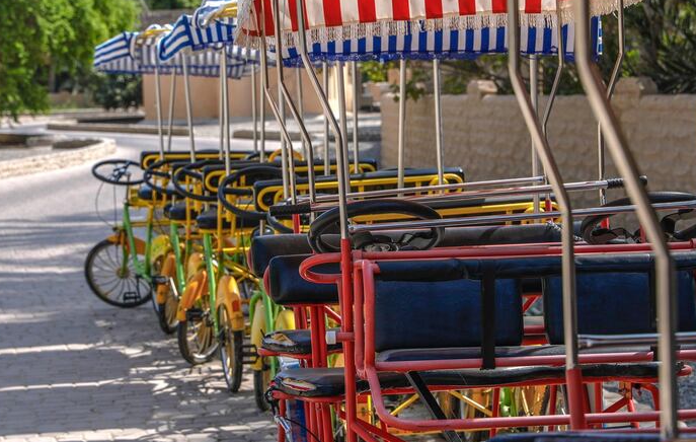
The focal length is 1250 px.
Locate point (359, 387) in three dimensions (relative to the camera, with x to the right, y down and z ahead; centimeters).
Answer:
(4, 54, 409)

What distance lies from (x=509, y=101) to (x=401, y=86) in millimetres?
8209

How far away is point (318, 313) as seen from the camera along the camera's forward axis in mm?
4831

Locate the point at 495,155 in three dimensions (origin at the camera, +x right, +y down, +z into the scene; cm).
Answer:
(189, -83, 1596)

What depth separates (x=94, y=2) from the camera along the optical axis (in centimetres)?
3742

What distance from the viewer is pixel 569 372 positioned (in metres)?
2.60

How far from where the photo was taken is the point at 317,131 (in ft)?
128

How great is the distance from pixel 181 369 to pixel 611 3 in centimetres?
381

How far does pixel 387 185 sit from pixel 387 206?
3626 mm

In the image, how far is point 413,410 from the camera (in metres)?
7.00

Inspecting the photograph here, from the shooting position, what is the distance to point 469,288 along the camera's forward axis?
156 inches

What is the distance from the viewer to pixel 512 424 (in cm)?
343

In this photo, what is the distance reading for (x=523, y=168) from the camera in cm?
1546

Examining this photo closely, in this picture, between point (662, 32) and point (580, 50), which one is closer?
point (580, 50)

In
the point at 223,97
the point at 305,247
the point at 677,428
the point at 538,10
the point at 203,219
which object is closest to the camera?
the point at 677,428

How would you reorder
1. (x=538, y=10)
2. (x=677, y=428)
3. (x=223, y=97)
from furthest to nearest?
(x=223, y=97), (x=538, y=10), (x=677, y=428)

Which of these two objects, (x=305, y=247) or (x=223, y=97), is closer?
(x=305, y=247)

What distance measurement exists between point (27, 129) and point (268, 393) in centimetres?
4877

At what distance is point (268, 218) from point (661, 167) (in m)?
7.28

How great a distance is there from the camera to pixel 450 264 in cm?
368

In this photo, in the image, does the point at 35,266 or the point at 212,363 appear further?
the point at 35,266

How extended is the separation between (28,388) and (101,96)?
182ft

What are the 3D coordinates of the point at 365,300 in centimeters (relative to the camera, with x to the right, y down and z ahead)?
(5, 23, 369)
